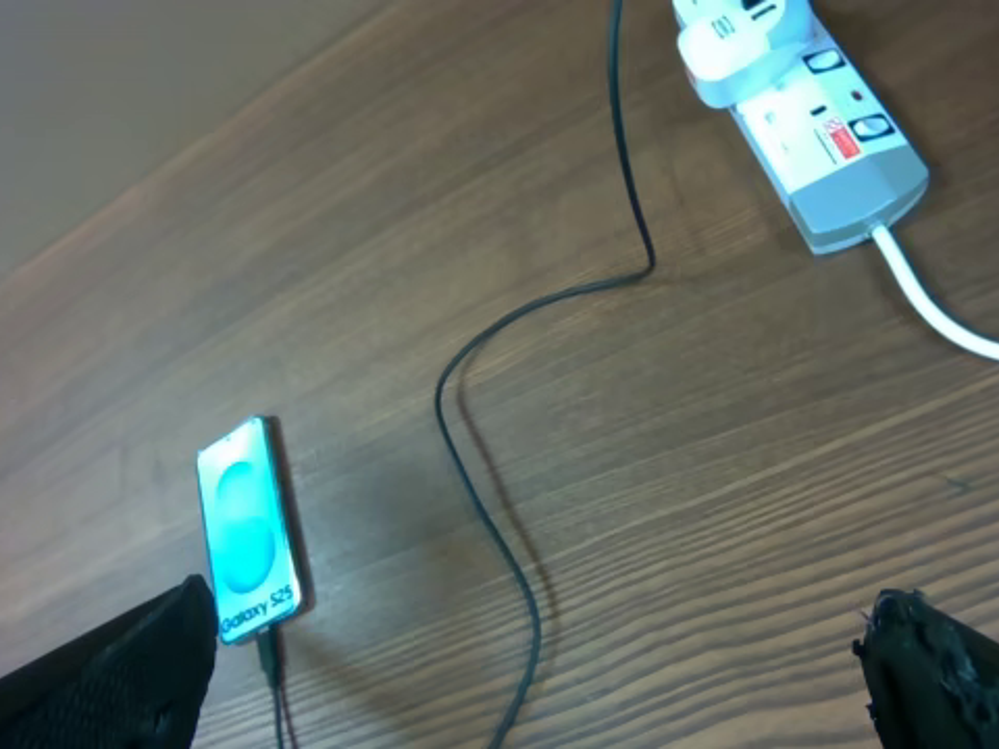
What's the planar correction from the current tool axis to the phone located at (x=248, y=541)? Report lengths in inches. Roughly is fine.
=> 8 in to the left; 9 in down
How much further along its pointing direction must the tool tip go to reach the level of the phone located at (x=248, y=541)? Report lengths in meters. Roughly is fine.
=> About 0.29 m
